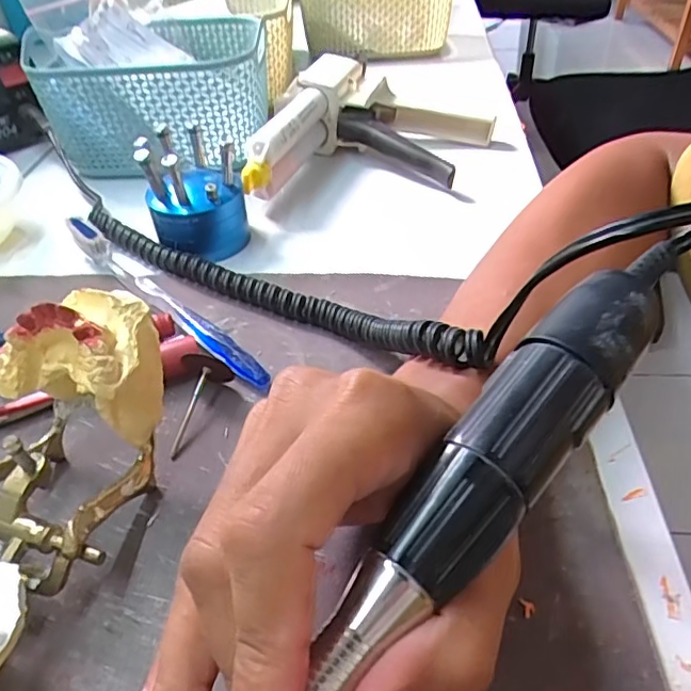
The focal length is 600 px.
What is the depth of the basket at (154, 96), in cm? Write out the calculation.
Edges: (21, 67), (266, 50)
Actual size across the line of sight ≈ 19.1 cm
Apparent size = sqrt((266 - 21)^2 + (67 - 50)^2) = 246 px
Depth = focal length * actual size / apparent size = 600 * 19.1 / 246 = 46.6 cm
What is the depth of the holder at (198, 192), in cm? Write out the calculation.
Edges: (194, 125), (195, 255)
Actual size across the line of sight ≈ 8.0 cm
Apparent size = sqrt((195 - 194)^2 + (255 - 125)^2) = 130 px
Depth = focal length * actual size / apparent size = 600 * 8.0 / 130 = 36.9 cm
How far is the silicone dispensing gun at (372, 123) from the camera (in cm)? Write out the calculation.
Edges: (246, 141), (493, 127)
Actual size across the line of sight ≈ 17.9 cm
Apparent size = sqrt((493 - 246)^2 + (141 - 127)^2) = 247 px
Depth = focal length * actual size / apparent size = 600 * 17.9 / 247 = 43.5 cm
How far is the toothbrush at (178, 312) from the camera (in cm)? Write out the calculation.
Edges: (68, 221), (269, 388)
Actual size across the line of sight ≈ 14.2 cm
Apparent size = sqrt((269 - 68)^2 + (388 - 221)^2) = 261 px
Depth = focal length * actual size / apparent size = 600 * 14.2 / 261 = 32.6 cm
